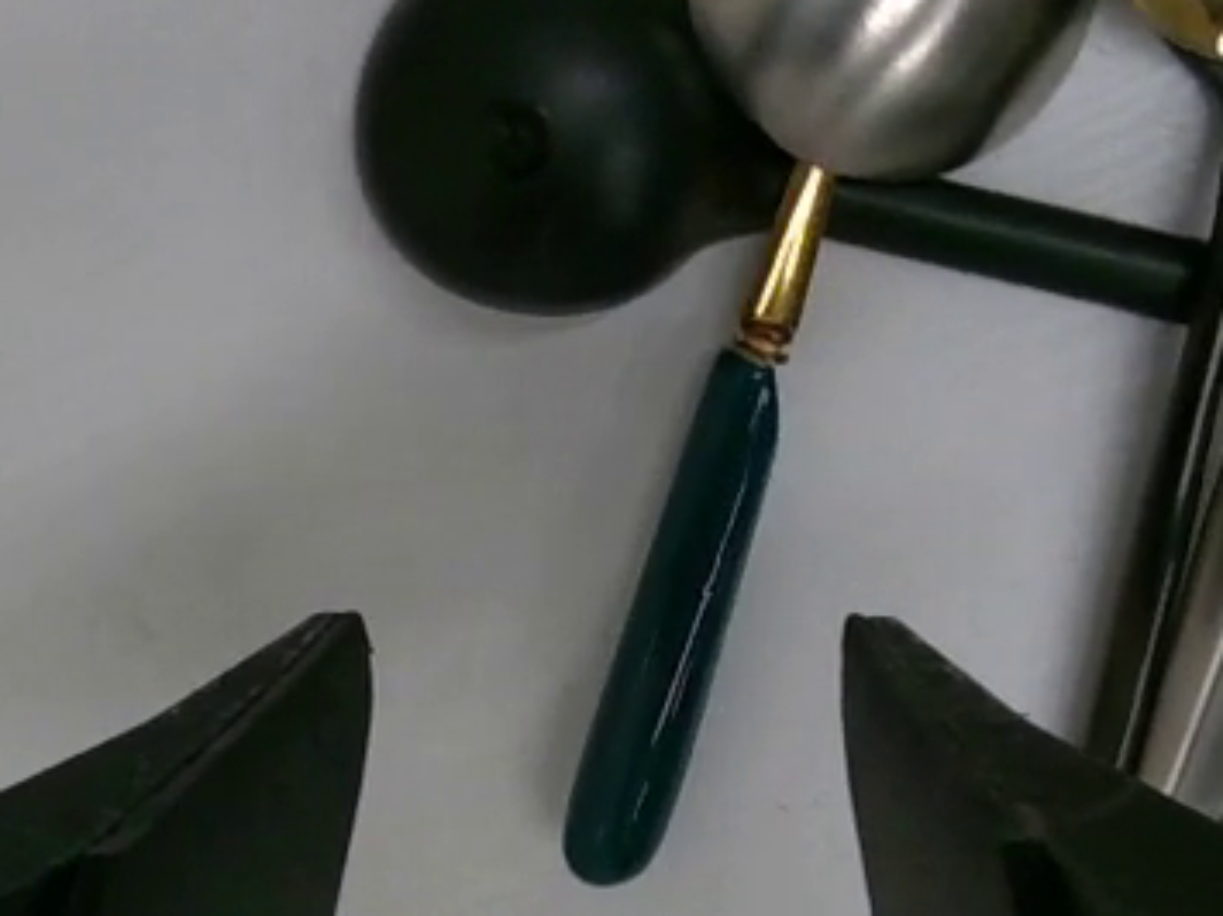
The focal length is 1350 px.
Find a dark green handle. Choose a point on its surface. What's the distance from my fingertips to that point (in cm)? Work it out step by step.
Where the fingertips would meet: at (594, 644), depth ~ 14.9 cm
Dark green handle: at (649, 717), depth ~ 19.2 cm
Forward = object depth - fingertip depth = 19.2 - 14.9 = 4.3 cm
Right of the fingertips ~ 0.6 cm
Down from the fingertips ~ 1.5 cm
Distance = sqrt(forward**2 + right**2 + down**2) = sqrt(4.3**2 + 0.6**2 + 1.5**2) = 4.6 cm
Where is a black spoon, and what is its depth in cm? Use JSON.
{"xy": [549, 142], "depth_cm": 15.9}
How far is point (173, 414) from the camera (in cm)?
19.6
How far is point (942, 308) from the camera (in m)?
0.18
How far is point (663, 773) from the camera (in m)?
0.20
